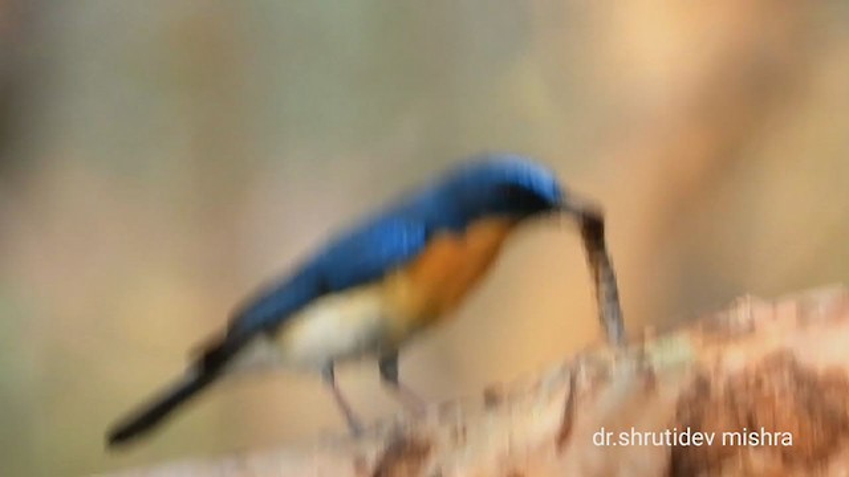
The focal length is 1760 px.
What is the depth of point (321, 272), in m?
0.47
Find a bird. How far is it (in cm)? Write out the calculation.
Position in the image: (389, 284)
Edge pixels: (110, 431), (580, 196)
Size in the image = √((580 - 110)² + (431 - 196)²) = 525 px
True size ≈ 13.8 cm
Distance from the camera = focal length · true size / size in the image = 1760 · 13.8 / 525 = 46.3 cm
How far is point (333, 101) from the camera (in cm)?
48.2
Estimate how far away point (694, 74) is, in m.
0.46
